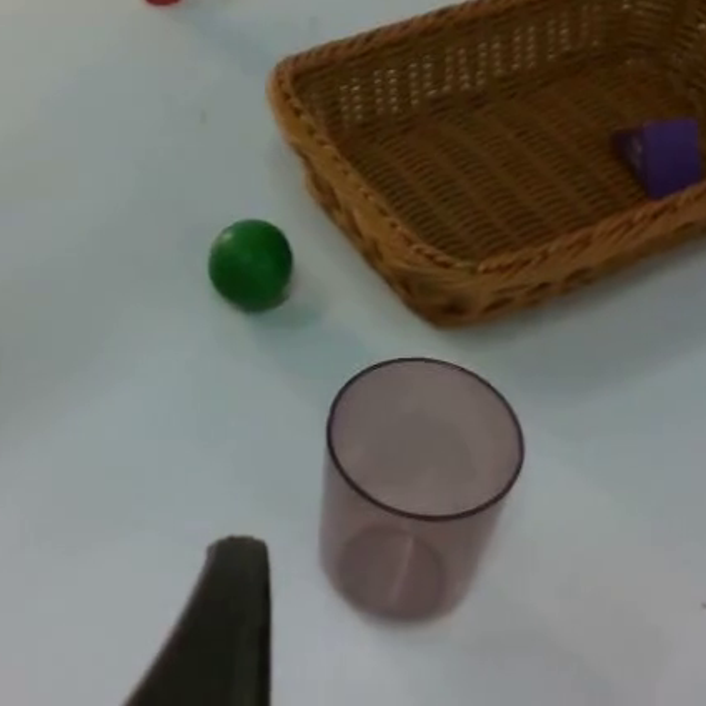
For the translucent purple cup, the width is 6.3 centimeters.
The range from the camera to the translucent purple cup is 41.3 centimeters.
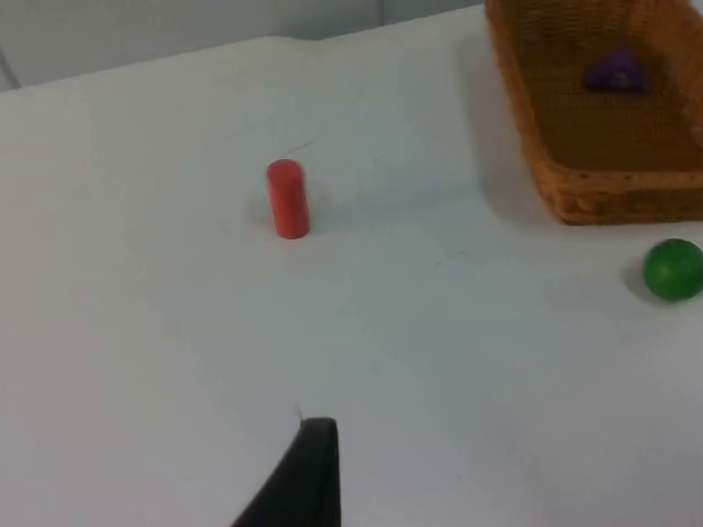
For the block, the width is 3.6 centimeters.
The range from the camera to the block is 64.7 centimeters.
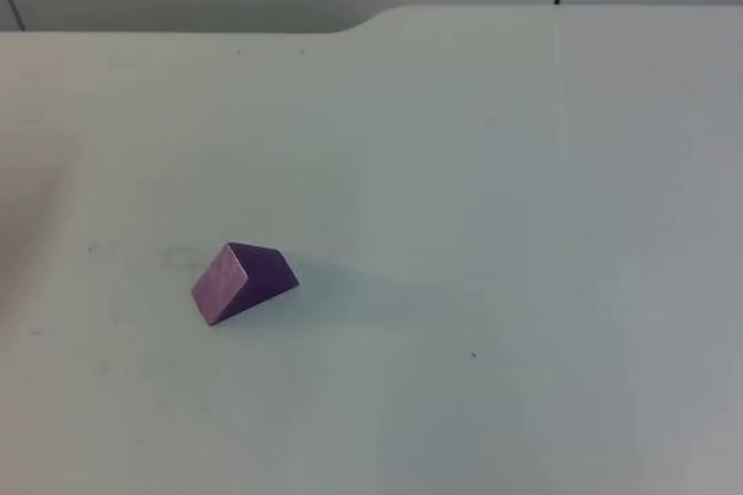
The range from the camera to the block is 46.8 centimeters.
